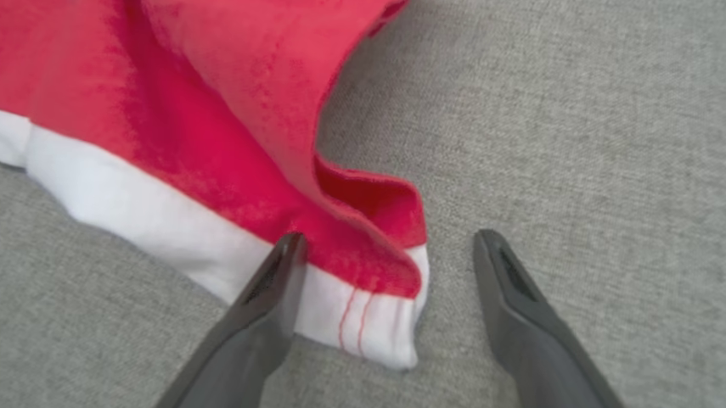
### Please report the distance between the lens and the point at 490,215.
9.7 cm

### Do you think the point at 422,96 or the point at 349,334 is closer to the camera?
The point at 349,334

### What's the camera's distance to the point at 458,179?
10.2 cm

### I need to know which of the point at 53,212 and the point at 361,254 is farther from the camera.
The point at 53,212

### What is the true 3D distance from the point at 422,96 to the point at 53,212?
11.8 cm

### Depth reading at the point at 85,249?
12.3 cm

### Straight-line distance, the point at 361,254 to the point at 349,334?
1.7 cm

